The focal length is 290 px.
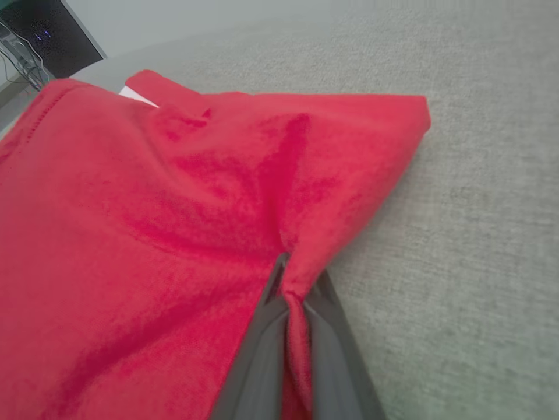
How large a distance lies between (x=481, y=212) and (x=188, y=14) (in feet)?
2.791

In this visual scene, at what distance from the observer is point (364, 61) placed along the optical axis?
188 mm

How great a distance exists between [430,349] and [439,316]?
0.011 metres

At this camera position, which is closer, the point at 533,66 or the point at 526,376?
the point at 526,376

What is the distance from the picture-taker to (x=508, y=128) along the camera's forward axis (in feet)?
0.389

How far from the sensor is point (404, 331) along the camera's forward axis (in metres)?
0.085

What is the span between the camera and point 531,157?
106 millimetres

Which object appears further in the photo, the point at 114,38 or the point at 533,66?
the point at 114,38

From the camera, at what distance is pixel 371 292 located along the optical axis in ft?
0.312

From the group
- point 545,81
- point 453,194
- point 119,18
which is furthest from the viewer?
point 119,18

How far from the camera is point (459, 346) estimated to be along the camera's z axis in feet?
0.255

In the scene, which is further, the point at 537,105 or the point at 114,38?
the point at 114,38

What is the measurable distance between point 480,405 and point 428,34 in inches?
8.06

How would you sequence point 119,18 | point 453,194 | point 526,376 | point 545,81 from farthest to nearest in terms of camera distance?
point 119,18
point 545,81
point 453,194
point 526,376

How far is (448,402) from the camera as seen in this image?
0.071 metres

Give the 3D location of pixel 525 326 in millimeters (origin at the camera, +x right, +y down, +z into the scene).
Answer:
(70, 33, 75)

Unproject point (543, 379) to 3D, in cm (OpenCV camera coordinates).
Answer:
(7.0, 4.4, 6.7)

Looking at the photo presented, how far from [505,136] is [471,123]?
15mm

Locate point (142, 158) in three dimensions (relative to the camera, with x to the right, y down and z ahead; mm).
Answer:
(-68, -25, 147)

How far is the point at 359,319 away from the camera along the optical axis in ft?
0.299

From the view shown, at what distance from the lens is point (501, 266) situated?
0.284 feet

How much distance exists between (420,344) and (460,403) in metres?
0.017
